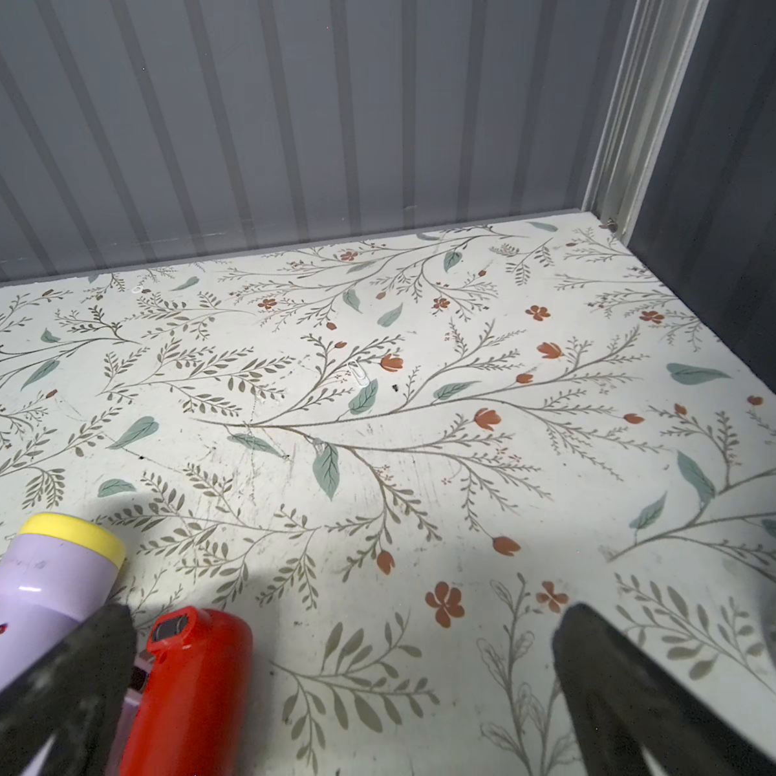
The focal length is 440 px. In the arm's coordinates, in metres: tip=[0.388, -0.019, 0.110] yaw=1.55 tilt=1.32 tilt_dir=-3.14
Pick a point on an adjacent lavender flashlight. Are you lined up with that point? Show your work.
Adjacent lavender flashlight: at (52, 583)
Going straight down, the gripper lands at: (376, 747)
Gap right in the image ≈ -0.128 m
Gap up in the image ≈ 0.044 m
Image right, in the arm's axes = (cos(yaw), sin(yaw)) = (cos(1.55), sin(1.55)) = (0.021, 1.000)
Image up, in the arm's axes = (-sin(yaw), cos(yaw)) = (-1.000, 0.021)
Move = gap right * image right + gap up * image up = -0.128 * (0.021, 1.000) + 0.044 * (-1.000, 0.021) = (-0.047, -0.127) m
Target = tip + move = (0.388, -0.019) + (-0.047, -0.127) = (0.341, -0.146) m
Distance to move = sqrt((-0.047)^2 + (-0.127)^2) = 0.135 m
Lined up (within 0.02 m)? 0.135 >= 0.02, so no
